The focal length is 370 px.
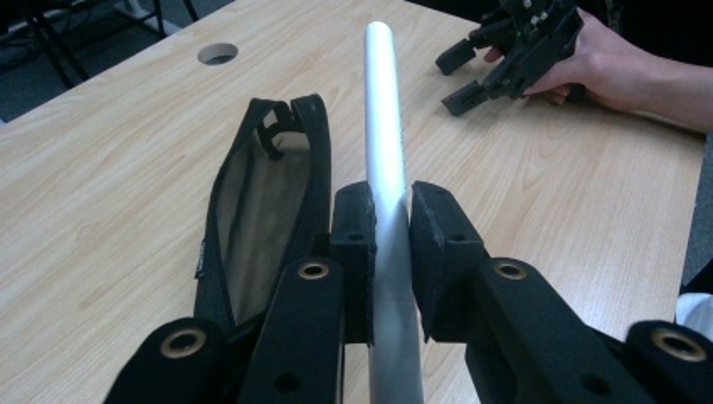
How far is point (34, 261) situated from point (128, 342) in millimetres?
115

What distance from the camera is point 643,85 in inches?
13.03

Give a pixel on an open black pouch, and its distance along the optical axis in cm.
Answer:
[261,192], 32.2 cm

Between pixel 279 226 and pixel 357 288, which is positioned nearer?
pixel 357 288

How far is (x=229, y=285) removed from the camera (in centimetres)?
26.7

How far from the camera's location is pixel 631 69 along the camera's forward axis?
32.6 centimetres

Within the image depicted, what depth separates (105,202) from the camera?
12.48 inches

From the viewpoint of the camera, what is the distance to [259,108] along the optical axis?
0.29 meters

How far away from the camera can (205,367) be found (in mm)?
54

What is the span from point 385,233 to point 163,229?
0.858 feet

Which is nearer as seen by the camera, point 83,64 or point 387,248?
point 387,248

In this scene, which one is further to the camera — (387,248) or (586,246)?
(586,246)

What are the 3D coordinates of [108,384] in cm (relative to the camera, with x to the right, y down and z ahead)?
(-15.8, 11.6, 23.1)

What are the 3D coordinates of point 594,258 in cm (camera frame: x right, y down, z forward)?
(18.5, 4.4, 28.2)

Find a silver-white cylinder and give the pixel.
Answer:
[382,127]

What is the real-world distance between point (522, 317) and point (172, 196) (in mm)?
323

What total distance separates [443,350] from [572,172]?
0.693 feet

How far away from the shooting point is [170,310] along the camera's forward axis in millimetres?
260

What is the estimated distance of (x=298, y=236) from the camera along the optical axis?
207 mm
